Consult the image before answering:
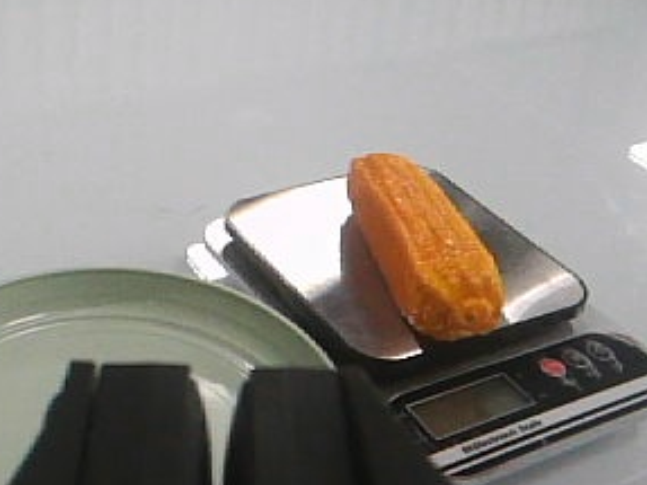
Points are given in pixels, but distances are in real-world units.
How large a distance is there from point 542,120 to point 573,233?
0.147 m

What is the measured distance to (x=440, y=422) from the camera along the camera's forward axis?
469 mm

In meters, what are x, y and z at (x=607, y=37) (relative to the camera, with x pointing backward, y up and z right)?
(-0.935, 0.170, 0.233)

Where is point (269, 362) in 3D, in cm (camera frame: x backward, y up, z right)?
(-50.0, -5.4, -2.4)

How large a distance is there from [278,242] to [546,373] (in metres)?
0.138

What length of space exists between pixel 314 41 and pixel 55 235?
339mm

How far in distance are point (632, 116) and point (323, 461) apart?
0.748m

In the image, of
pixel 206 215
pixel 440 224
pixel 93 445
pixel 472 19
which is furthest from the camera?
pixel 472 19

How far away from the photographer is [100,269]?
1.693 ft

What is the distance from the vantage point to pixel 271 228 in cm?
55.0

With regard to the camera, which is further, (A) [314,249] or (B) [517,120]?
(B) [517,120]

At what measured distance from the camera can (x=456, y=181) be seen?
2.289 ft

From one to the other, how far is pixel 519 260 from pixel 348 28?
390 millimetres

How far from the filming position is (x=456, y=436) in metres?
0.464

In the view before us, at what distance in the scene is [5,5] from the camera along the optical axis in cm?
85.4

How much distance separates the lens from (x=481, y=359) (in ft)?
1.668

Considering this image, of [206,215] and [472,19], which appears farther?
[472,19]

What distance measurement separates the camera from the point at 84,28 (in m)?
0.836

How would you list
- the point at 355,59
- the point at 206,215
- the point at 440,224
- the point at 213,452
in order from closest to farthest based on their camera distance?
the point at 213,452 → the point at 440,224 → the point at 206,215 → the point at 355,59

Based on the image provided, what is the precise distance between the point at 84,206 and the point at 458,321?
250 mm

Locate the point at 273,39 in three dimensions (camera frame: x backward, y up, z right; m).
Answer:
(-0.855, 0.158, -0.038)

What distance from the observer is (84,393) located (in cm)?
10.6

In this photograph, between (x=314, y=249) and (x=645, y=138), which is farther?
(x=645, y=138)
